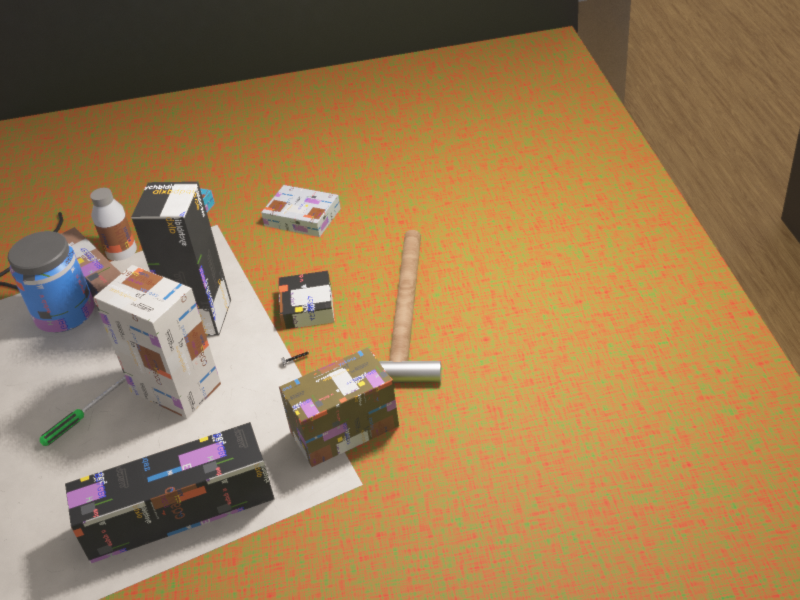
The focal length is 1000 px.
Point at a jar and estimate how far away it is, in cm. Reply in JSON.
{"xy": [51, 281], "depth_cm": 133.4}
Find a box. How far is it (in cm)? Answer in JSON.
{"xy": [305, 300], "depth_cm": 135.6}
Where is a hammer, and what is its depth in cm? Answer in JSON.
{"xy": [405, 319], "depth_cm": 131.6}
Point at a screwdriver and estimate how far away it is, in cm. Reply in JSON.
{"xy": [72, 419], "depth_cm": 125.4}
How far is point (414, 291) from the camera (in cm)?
136.6
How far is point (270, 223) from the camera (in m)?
1.526
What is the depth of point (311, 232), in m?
1.503
